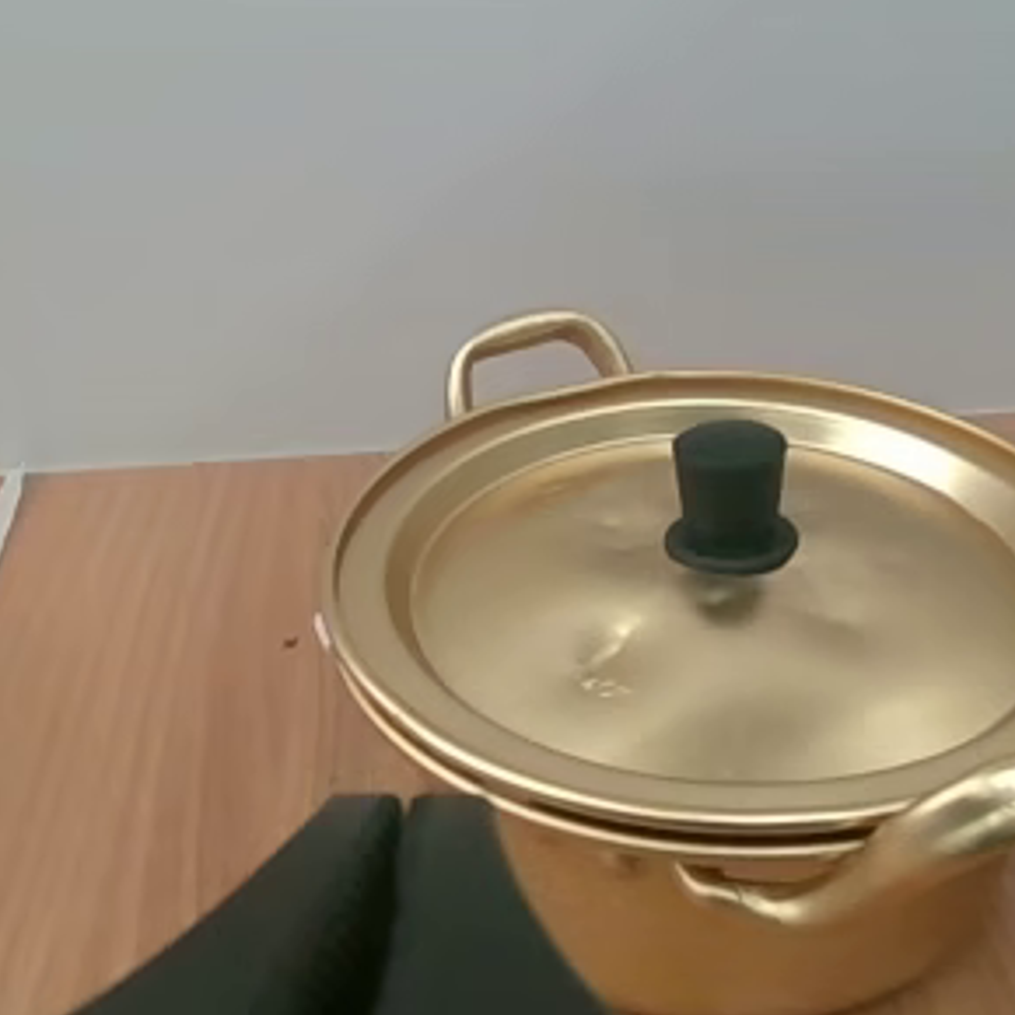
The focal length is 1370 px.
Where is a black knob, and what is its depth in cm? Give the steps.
Location: (733, 495)
Opposite edges: (731, 421), (731, 575)
Apparent size = 575 - 421 = 154 px
Physical size ≈ 3.2 cm
Distance from the camera = focal length · physical size / apparent size = 1370 · 3.2 / 154 = 28.5 cm
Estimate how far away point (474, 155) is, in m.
0.447
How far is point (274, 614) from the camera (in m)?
0.409
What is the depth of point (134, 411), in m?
0.483
